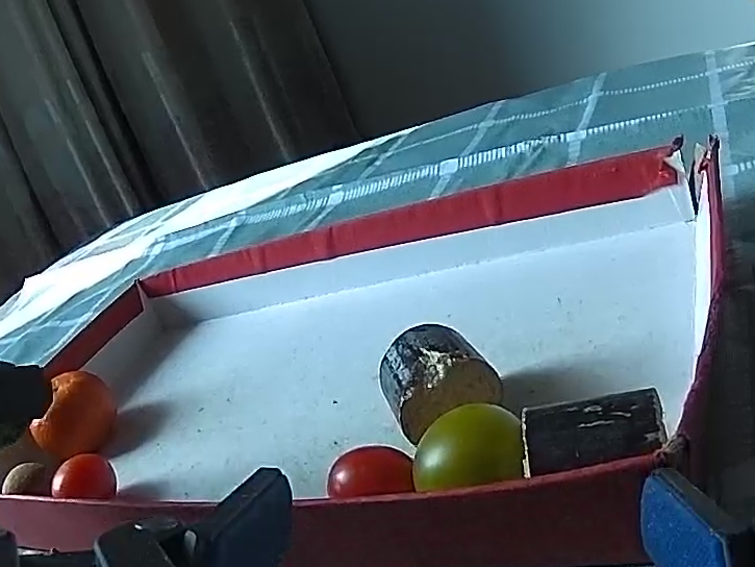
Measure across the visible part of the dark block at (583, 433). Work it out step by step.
True size ≈ 3.3 cm
Endpoints: (525, 443), (662, 421)
Size in pixels = √((662 − 525)² + (443 − 421)²) = 139 px
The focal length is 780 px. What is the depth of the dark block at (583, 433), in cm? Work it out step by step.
Depth = focal length × true size ÷ size in pixels = 780 × 3.3 ÷ 139 = 18.5 cm
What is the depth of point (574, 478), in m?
0.17
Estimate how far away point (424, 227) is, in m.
0.37
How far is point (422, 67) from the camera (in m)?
1.33
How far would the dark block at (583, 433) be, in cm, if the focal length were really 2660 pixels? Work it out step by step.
Depth = focal length × true size ÷ size in pixels = 2660 × 3.3 ÷ 139 = 63.2 cm
